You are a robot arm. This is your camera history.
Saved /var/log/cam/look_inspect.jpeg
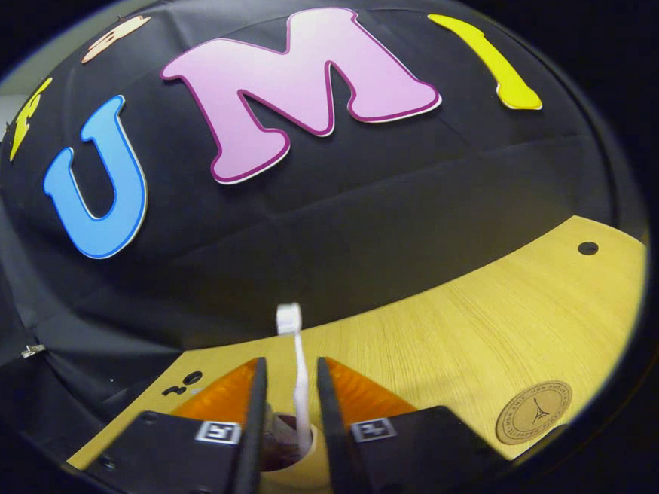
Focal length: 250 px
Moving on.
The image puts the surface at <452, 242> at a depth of 39.0 cm.
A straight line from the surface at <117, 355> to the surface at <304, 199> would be 69.0 cm long.
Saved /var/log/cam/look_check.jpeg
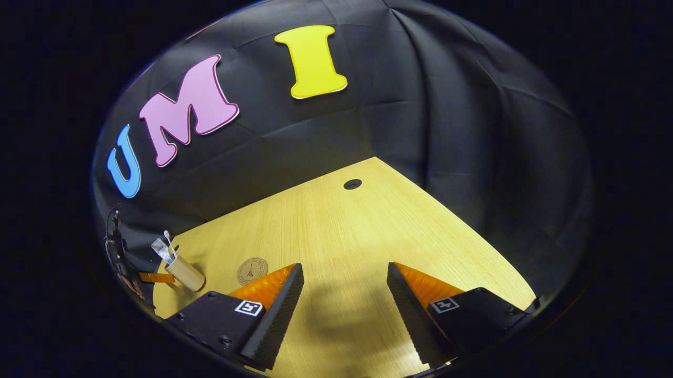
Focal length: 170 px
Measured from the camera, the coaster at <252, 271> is 29.5 cm away.
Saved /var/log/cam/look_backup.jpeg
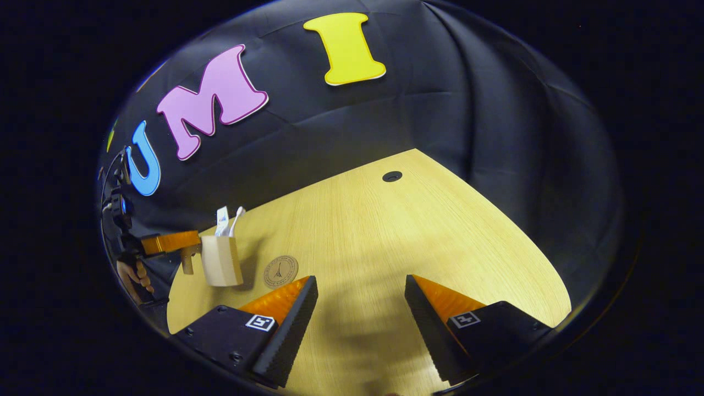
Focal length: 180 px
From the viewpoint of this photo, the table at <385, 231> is 31.1 cm away.
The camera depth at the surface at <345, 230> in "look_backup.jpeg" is 35.1 cm.
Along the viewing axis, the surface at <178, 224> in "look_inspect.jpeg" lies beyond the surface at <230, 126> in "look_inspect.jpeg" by 5.7 cm.
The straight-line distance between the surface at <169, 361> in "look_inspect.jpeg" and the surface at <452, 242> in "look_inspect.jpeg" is 74.3 cm.
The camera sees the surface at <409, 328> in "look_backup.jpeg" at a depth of 15.4 cm.
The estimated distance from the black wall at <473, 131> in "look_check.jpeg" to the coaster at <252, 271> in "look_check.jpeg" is 76.0 cm.
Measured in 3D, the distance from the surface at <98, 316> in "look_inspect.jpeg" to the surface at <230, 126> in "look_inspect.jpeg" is 64.8 cm.
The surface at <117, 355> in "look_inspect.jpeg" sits 41.7 cm from the camera.
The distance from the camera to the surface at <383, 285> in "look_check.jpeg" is 20.6 cm.
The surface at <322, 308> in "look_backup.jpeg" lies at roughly 21.5 cm from the camera.
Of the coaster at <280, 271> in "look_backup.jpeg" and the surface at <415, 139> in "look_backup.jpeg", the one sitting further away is the surface at <415, 139> in "look_backup.jpeg".
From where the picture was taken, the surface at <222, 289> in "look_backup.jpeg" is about 30.0 cm away.
